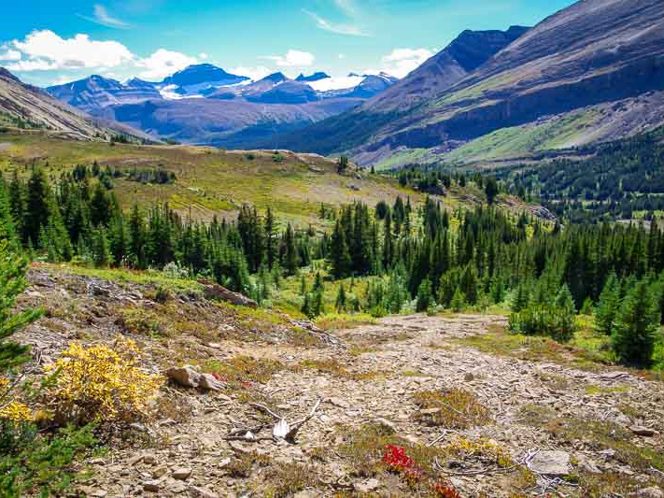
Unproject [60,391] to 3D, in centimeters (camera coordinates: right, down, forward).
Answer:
(-644, 337, 996)

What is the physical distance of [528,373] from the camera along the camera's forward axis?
22.3m

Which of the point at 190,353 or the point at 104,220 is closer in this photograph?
the point at 190,353

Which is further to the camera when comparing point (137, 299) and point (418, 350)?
point (418, 350)

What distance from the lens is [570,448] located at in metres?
13.3

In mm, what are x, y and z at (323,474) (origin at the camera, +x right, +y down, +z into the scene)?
(-215, 5549, 10557)

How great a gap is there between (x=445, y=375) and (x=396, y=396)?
4.98 meters

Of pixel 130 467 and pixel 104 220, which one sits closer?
pixel 130 467

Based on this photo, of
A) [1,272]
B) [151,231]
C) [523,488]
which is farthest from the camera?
[151,231]

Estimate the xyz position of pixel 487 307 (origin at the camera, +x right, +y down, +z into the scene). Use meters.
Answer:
(21.38, 8.17, 59.98)

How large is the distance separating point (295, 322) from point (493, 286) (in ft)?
170

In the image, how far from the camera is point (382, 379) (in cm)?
1962

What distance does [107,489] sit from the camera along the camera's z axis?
849cm

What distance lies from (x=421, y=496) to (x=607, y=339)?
27.6 metres

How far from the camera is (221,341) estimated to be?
2118 centimetres

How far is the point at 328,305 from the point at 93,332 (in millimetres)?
54611

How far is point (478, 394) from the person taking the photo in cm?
1792

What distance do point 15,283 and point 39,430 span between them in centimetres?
327

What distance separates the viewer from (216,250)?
72.1m

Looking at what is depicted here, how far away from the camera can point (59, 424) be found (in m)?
9.71

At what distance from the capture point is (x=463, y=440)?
42.9ft

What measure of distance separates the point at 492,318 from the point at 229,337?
35.5 meters

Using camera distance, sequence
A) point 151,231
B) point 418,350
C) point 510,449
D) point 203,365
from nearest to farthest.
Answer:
1. point 510,449
2. point 203,365
3. point 418,350
4. point 151,231
